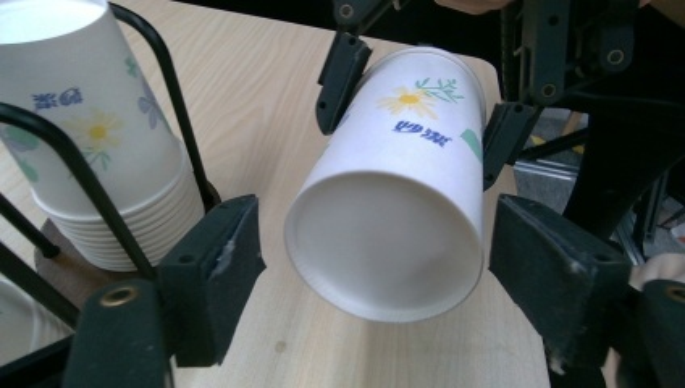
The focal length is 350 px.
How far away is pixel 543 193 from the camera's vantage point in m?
1.24

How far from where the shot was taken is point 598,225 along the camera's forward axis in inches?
17.55

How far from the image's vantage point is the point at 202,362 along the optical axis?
7.2cm

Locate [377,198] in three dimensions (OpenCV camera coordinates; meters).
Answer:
(0.009, 0.001, 0.088)

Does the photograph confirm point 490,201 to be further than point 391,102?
Yes

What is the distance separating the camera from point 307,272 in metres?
0.11

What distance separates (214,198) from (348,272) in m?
0.17

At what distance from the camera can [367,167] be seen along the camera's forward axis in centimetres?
8.3

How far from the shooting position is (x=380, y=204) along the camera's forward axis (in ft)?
0.29

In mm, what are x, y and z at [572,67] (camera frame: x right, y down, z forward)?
(84, -46, 127)

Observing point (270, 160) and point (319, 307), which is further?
point (270, 160)

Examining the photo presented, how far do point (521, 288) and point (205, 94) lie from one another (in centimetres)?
33.3

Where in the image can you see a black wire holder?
[180,118]

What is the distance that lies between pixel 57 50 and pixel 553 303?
166mm

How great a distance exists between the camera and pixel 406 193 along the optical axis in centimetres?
8.4

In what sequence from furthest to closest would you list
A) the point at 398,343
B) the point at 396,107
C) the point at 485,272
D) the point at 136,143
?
the point at 485,272
the point at 398,343
the point at 136,143
the point at 396,107

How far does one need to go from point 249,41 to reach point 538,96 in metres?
0.38

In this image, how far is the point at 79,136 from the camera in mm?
137
